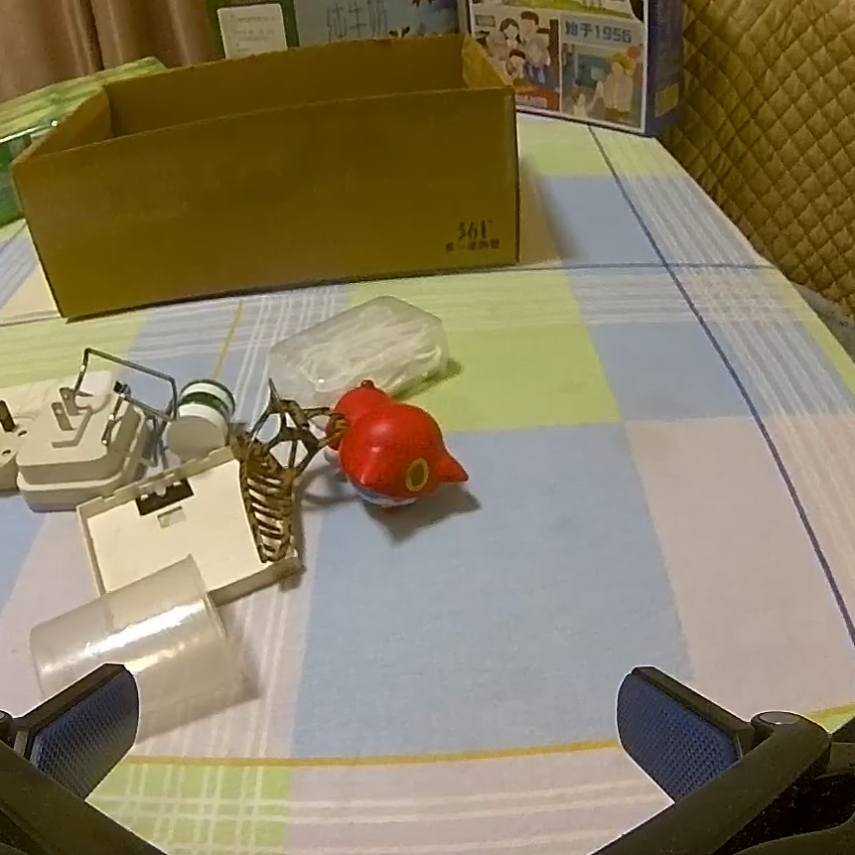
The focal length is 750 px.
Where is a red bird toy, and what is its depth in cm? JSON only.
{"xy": [392, 455], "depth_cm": 30.5}
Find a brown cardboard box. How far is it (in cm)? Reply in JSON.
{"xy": [365, 159], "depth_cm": 43.3}
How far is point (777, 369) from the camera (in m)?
0.38
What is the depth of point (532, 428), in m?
0.37
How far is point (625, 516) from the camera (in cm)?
31.6
